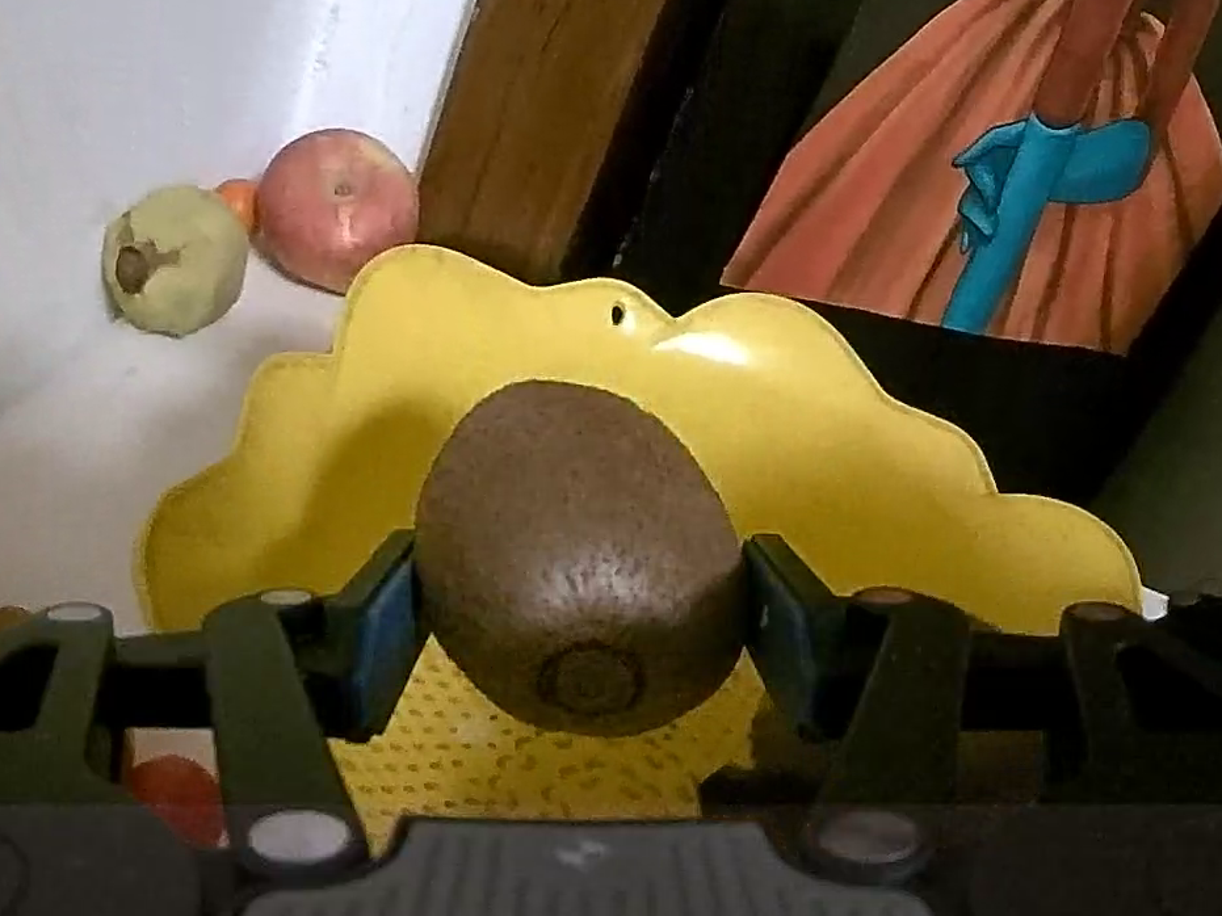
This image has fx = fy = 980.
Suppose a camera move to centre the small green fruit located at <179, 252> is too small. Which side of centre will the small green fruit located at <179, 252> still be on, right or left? left
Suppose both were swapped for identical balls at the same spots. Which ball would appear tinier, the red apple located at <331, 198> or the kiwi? the red apple
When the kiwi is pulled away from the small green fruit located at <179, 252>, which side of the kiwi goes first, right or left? right
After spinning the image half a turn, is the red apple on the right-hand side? yes
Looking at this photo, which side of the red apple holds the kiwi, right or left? right
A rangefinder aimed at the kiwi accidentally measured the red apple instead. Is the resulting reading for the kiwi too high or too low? too high
